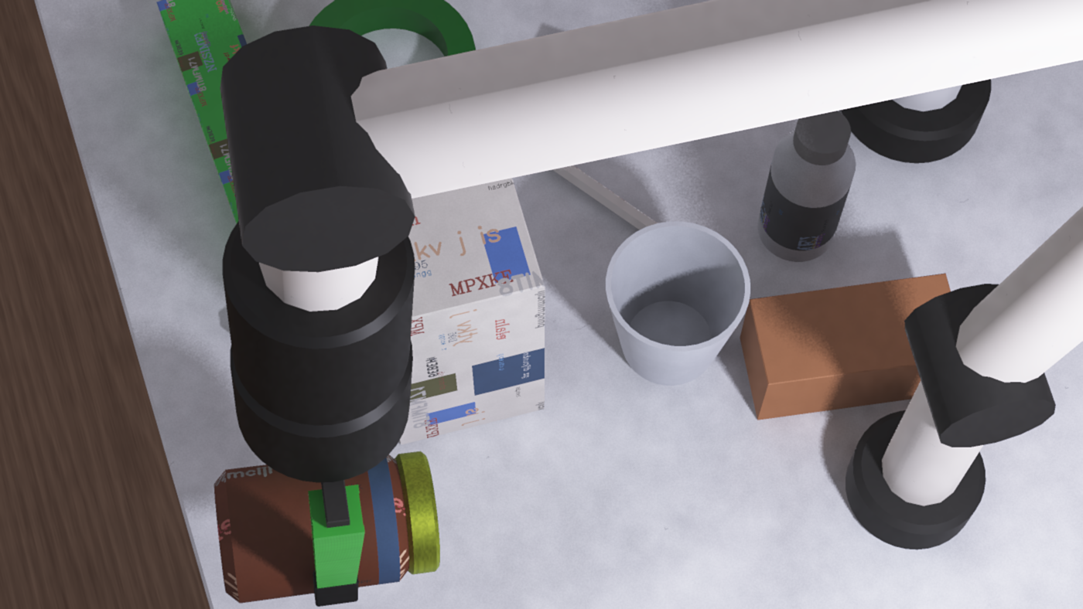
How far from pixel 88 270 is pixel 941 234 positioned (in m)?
1.271

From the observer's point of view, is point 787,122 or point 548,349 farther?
point 787,122

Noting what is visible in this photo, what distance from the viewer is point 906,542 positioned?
96.8 centimetres

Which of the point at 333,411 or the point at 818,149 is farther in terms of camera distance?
the point at 818,149

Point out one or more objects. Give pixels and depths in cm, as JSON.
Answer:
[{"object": "block", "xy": [834, 346], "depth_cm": 97.5}, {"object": "box", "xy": [474, 312], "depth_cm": 87.5}]

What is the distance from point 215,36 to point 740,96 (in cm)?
60.8

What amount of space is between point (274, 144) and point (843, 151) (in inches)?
19.25

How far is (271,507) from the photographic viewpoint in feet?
2.699

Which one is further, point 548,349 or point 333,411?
point 548,349

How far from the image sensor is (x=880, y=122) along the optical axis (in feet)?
3.481

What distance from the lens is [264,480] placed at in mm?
832

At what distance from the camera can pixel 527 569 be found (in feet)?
3.200

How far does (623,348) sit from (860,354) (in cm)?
13.4

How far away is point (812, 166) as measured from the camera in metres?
0.973

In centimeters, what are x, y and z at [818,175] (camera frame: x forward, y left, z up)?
(97.6, -15.3, 7.2)

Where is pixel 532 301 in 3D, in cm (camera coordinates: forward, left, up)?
(88.1, 0.4, 0.2)

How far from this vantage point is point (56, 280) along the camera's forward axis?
2.066 metres

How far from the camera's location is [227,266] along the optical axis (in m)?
0.632
